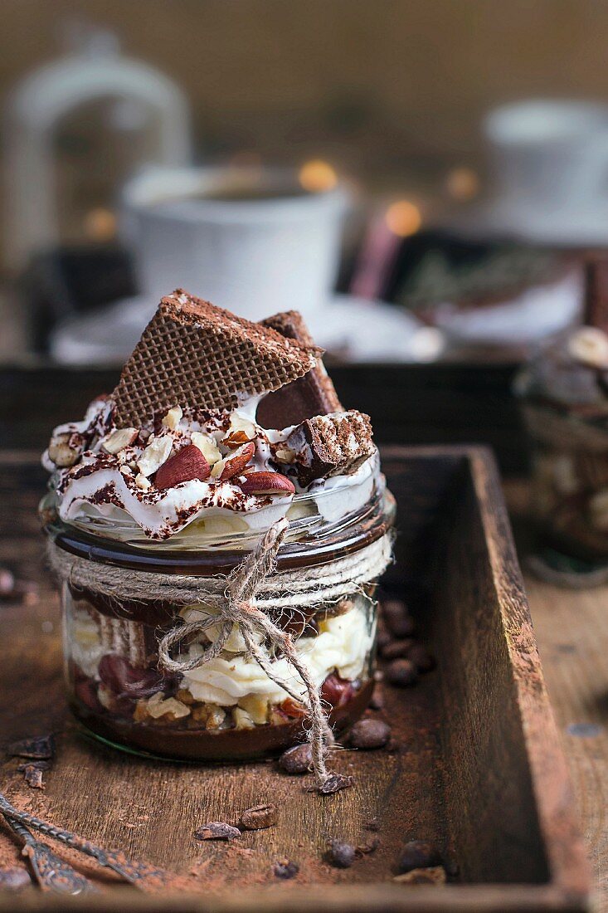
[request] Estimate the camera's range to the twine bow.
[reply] about 397 millimeters
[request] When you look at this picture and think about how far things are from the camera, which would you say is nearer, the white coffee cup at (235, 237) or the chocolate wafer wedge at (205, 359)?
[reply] the chocolate wafer wedge
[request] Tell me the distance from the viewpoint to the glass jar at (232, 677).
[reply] about 404 millimeters
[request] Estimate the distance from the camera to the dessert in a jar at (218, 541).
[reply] about 397 millimeters
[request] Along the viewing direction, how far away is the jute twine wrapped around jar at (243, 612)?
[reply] about 392 millimeters
